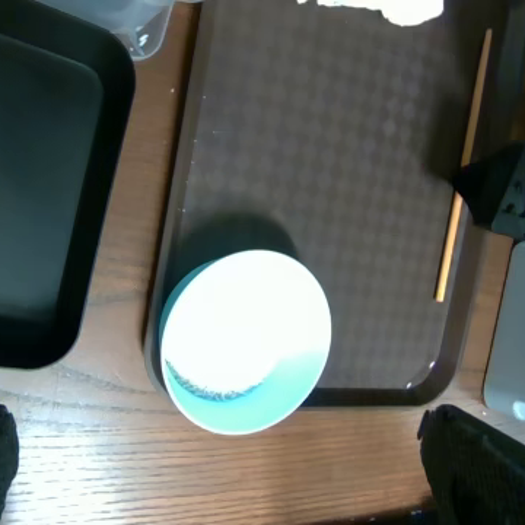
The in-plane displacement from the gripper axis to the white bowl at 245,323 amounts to 2.0 cm right and 11.2 cm down.
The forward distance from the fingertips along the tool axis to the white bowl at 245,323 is 21.0 cm.
